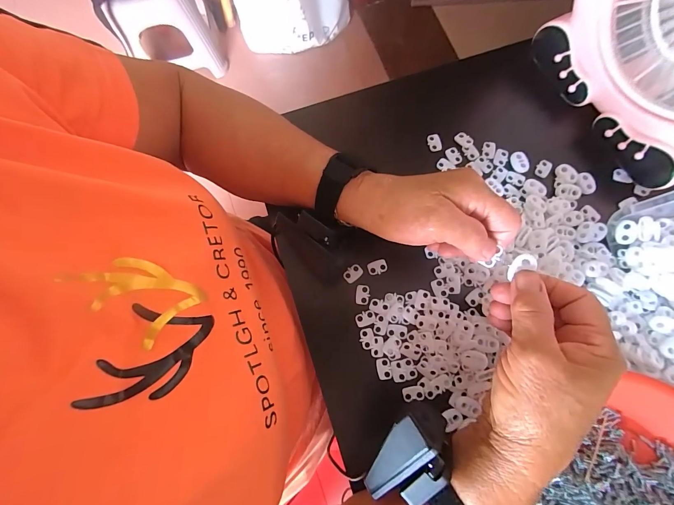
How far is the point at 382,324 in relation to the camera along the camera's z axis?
30.0 centimetres

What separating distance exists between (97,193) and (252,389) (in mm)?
146

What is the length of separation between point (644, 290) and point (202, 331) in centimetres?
37.0

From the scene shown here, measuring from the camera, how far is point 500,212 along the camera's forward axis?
0.217 meters

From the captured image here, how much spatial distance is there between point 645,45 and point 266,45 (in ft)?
4.183

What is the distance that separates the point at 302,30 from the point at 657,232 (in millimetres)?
1252

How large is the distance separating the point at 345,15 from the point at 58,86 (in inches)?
53.23

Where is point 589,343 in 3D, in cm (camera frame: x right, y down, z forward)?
(15.4, 5.5, 19.4)

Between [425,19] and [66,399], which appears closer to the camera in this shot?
[66,399]

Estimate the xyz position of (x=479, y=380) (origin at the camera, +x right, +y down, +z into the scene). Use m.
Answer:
(0.125, 0.112, 0.280)

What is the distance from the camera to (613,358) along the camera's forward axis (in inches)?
7.33

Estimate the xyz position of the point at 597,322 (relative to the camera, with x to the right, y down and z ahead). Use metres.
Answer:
(0.162, 0.043, 0.199)

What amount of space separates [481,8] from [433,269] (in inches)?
58.90

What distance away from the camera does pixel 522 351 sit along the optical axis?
0.625 ft

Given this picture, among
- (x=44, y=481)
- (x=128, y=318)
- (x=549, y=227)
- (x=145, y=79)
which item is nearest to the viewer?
(x=44, y=481)

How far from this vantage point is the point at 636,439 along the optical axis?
0.878 ft

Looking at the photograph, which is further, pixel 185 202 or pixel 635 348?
pixel 635 348

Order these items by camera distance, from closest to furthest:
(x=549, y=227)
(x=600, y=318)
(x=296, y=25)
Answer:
(x=600, y=318)
(x=549, y=227)
(x=296, y=25)

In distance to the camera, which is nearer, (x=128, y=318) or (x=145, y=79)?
(x=128, y=318)

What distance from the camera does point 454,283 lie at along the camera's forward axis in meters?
0.305

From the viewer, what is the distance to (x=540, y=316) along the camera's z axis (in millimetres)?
196

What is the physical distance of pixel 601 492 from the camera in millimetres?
254

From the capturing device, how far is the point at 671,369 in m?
0.263
